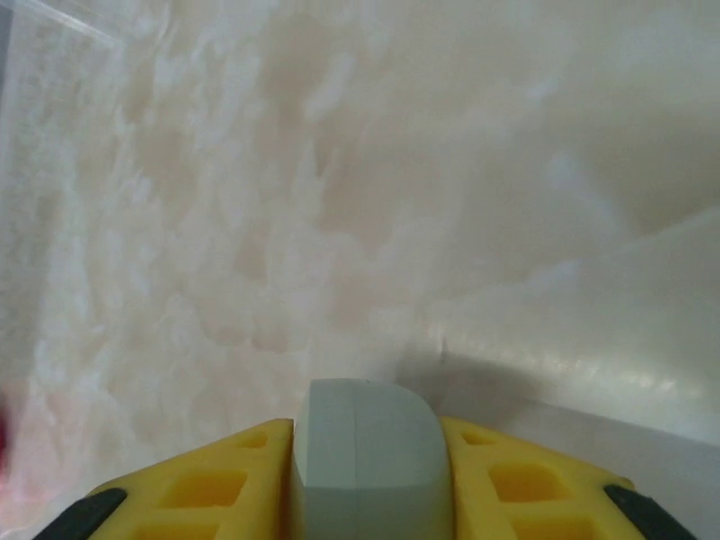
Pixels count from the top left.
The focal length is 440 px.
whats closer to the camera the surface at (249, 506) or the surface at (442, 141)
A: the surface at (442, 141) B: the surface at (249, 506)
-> B
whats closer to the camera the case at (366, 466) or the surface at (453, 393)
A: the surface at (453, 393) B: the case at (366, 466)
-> B
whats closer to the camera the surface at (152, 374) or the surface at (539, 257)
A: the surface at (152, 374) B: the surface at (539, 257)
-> B
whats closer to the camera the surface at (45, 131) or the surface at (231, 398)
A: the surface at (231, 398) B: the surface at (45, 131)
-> A
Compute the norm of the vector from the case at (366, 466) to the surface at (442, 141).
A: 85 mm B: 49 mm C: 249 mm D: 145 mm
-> A
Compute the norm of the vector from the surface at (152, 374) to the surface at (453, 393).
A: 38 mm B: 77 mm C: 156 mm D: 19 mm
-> C
